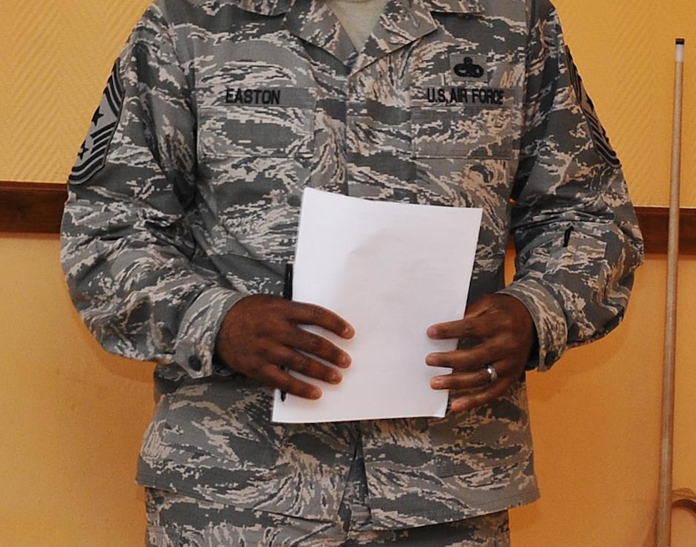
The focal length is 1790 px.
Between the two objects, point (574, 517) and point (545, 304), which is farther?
point (574, 517)

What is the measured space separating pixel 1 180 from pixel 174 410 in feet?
2.23

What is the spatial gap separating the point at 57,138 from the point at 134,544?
0.71 meters

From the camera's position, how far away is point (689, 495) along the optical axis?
3.38 metres

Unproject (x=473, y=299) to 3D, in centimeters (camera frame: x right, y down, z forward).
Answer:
(17, 4, 256)

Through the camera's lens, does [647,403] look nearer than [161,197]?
No

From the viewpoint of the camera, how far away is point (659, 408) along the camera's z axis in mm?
3415

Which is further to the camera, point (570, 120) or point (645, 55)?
point (645, 55)

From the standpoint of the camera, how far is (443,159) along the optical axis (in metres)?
2.55

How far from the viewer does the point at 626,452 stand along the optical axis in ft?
11.2

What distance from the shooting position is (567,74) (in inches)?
106

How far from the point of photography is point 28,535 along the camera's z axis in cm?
300

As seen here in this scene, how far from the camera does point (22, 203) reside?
9.81 feet

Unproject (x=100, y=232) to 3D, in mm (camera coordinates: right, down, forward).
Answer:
(-347, -57, 2502)

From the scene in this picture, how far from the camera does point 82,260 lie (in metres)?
2.49

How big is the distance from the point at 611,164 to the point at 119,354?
0.80 meters

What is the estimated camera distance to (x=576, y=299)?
8.35 feet

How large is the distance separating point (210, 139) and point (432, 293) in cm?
38

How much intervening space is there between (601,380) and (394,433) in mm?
990

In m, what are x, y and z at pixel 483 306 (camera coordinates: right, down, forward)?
(0.18, 0.04, 2.44)

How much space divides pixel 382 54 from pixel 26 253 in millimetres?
805
